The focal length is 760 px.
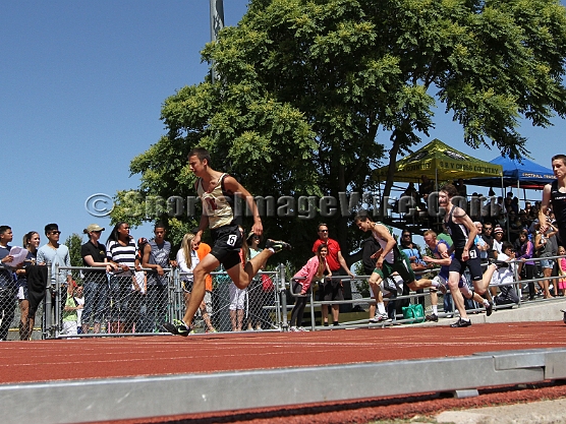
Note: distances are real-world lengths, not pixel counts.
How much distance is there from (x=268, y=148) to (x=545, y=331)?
16096 millimetres

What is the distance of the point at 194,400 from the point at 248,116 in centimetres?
2264

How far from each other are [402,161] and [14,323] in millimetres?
18020

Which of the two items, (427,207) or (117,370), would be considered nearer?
(117,370)

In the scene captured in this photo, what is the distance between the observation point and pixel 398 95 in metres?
24.7

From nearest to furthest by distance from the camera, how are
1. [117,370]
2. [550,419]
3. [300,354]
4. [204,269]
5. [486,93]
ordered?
[550,419] → [117,370] → [300,354] → [204,269] → [486,93]

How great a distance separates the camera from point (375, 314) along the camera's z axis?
15.4 metres

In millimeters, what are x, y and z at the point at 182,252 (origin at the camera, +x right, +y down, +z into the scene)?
(-1890, 767, 14404)

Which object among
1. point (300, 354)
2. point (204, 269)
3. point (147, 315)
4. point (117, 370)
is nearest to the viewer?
point (117, 370)

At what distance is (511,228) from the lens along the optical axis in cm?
2696

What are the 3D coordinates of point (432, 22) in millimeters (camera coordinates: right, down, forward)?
(4968, -6307, 25370)

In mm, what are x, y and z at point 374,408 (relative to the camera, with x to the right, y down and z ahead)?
(382, 825, 3199)

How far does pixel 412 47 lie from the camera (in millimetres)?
25689

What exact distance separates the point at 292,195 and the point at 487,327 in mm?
14460

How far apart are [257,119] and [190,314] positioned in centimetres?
1681

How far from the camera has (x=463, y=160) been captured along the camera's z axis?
26.8 m

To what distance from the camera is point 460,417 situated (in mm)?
3125

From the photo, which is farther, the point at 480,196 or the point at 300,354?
the point at 480,196

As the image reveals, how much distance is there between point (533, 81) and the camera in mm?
26735

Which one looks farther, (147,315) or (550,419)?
(147,315)

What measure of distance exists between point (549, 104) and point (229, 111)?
12058 millimetres

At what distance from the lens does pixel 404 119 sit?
2585 centimetres

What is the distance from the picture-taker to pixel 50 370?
4.61 metres
